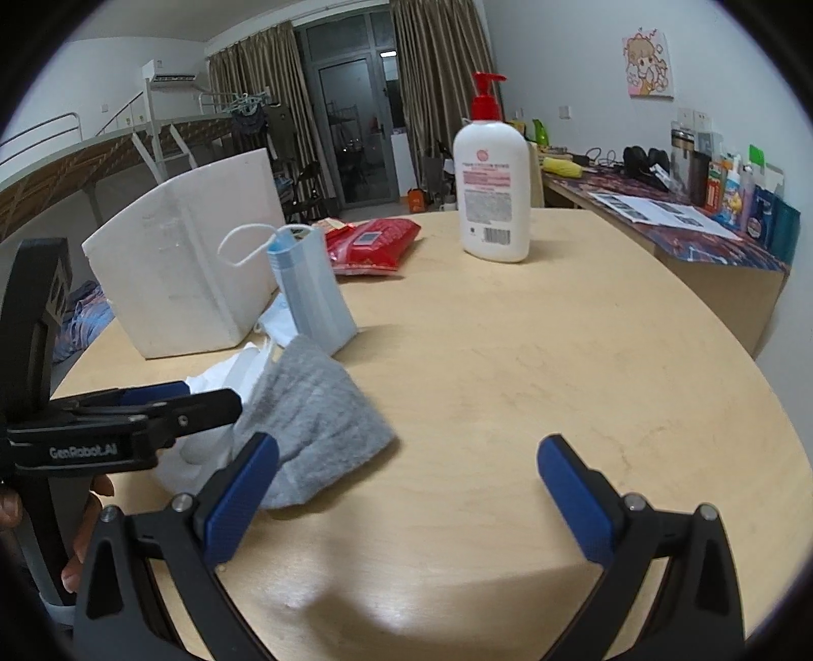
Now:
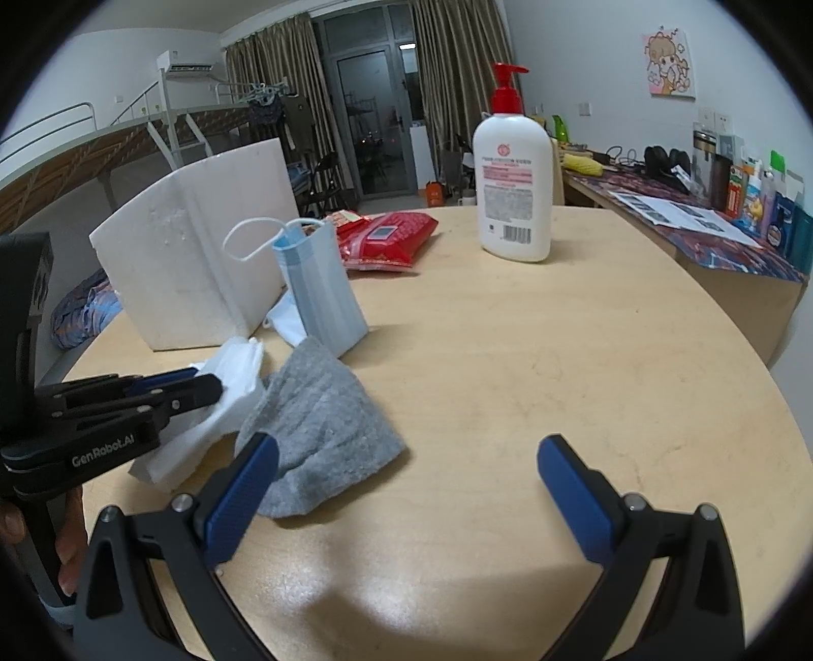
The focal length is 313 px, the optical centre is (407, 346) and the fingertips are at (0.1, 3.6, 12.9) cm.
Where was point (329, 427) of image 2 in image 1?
[323, 418]
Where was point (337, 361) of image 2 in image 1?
[328, 357]
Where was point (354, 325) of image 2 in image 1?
[344, 326]
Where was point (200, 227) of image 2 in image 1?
[193, 234]
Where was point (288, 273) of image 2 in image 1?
[281, 276]
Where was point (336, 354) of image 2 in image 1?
[327, 352]
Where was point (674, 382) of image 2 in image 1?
[656, 371]
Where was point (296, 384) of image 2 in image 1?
[289, 380]
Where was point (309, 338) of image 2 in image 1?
[300, 336]
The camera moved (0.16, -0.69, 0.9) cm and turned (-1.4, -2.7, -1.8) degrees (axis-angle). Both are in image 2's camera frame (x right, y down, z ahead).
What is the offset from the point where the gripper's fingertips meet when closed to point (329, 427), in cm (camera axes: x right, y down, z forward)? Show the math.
In image 1: (323, 418)
Lens distortion: small
With the camera's turn undone = (323, 418) rotated by (1.4, 2.7, 1.8) degrees = (337, 407)
Parallax in y = 407 - 427 = -20 px
Pixels from centre = 407 - 346 = 61 px
Depth = (focal length · move down - pixels from centre · move ahead) / parallax = (313 · (-0.69) - 61 · 0.9) / (-20) = (-215.97 - 54.9) / (-20) = -270.87 / (-20) = 13.5 cm
Right of the camera ≈ -3.6 cm
Down from the camera ≈ 3.7 cm
From the fingertips = (right, down, depth) - fingertips = (-3.6, 3.7, 13.5) - (0.1, 3.6, 12.9) = (-3.7, 0.1, 0.6) cm
If I closed now, would that point be between the fingertips? maybe
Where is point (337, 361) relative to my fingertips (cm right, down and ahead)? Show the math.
In image 1: (328, 357)
Lens distortion: small
With the camera's turn undone = (328, 357) rotated by (1.4, 2.7, 1.8) degrees = (343, 347)
Parallax in y = 347 - 361 = -14 px
Pixels from centre = 347 - 346 = 1 px
Depth = (focal length · move down - pixels from centre · move ahead) / parallax = (313 · (-0.69) - 1 · 0.9) / (-14) = (-215.97 - 0.9) / (-14) = -216.87 / (-14) = 15.5 cm
Right of the camera = (x - centre x) · depth / focal length = (337 - 407) · 15.5 / 313 = -3.5 cm
Down from the camera = (y - centre y) · depth / focal length = (361 - 346) · 15.5 / 313 = 0.7 cm
From the fingertips = (right, down, depth) - fingertips = (-3.5, 0.7, 15.5) - (0.1, 3.6, 12.9) = (-3.6, -2.9, 2.6) cm
If I closed now, would that point be between the fingertips? no
